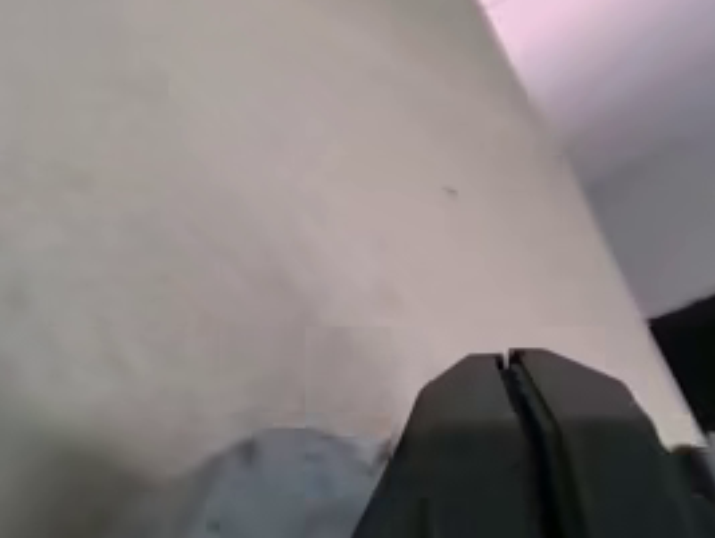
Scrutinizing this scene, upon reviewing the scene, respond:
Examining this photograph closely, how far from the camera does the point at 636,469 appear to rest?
7.0 cm

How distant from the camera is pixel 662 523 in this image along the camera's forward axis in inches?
2.57

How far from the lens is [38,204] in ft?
0.611

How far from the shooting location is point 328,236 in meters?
0.276

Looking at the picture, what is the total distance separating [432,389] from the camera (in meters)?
0.086

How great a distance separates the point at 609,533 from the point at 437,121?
39.8cm

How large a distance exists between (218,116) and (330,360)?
0.067m

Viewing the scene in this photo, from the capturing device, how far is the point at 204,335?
209 mm

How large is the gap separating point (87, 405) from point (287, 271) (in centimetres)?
8.8

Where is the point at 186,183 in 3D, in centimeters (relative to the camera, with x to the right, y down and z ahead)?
(-3.7, -1.8, 23.1)

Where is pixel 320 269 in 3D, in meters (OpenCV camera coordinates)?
(-0.009, 0.000, 0.263)

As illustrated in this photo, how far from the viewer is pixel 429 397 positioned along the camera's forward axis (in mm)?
83

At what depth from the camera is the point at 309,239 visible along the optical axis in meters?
0.266

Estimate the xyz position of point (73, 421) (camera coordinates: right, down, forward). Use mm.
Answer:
(-43, 23, 163)

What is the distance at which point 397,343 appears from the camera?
27.6 cm
